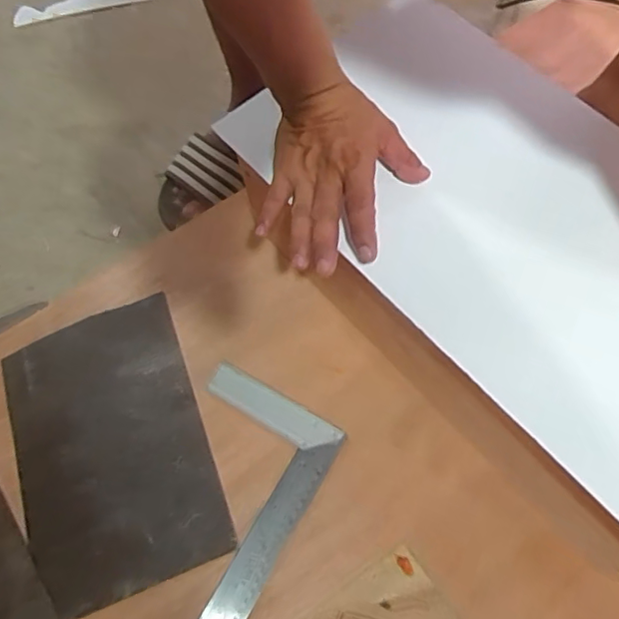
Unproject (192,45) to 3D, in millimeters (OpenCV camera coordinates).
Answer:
(-198, -445, 949)

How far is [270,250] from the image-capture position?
678mm

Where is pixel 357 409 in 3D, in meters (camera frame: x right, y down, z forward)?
(0.053, 0.109, 0.611)

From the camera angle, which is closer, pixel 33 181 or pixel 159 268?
pixel 159 268

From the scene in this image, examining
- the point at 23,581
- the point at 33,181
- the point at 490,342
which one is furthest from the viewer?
the point at 33,181

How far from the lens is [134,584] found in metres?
0.55

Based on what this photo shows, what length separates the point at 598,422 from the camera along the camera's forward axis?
1.372 ft

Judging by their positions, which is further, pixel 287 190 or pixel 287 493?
pixel 287 493

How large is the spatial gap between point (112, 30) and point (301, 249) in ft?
2.47

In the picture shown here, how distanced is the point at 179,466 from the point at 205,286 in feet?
0.68

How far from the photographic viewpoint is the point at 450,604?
0.55 m

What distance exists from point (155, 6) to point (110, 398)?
2.371 ft

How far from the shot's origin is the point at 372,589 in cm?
55.6

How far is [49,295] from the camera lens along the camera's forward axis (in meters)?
0.80

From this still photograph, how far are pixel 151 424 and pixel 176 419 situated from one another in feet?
0.09

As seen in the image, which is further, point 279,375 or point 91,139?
point 91,139

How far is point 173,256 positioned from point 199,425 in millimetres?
213

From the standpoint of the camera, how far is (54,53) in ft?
3.17

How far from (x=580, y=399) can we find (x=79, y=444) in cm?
49.1

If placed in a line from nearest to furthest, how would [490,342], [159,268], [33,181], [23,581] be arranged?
[490,342]
[23,581]
[159,268]
[33,181]

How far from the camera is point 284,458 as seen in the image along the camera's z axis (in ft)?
1.96

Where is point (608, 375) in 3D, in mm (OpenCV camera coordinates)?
(234, 52, 436)

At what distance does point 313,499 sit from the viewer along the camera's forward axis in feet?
1.86
